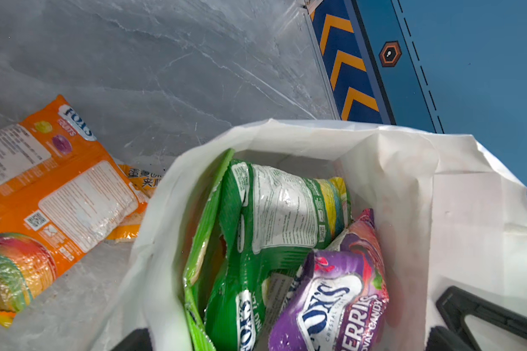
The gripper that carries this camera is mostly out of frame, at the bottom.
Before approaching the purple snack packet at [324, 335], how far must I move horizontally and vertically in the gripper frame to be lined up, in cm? To center the purple snack packet at [324, 335] on the tool axis, the gripper moves 2.2 cm to the right and 6.5 cm down.
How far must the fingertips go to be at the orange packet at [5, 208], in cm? That's about 26.1 cm.
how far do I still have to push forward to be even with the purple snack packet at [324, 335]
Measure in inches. 2.0 in ahead.
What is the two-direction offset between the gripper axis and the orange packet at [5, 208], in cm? The sideways and vertical offset from the gripper's axis to the orange packet at [5, 208] is 22.2 cm to the left and 3.1 cm down.
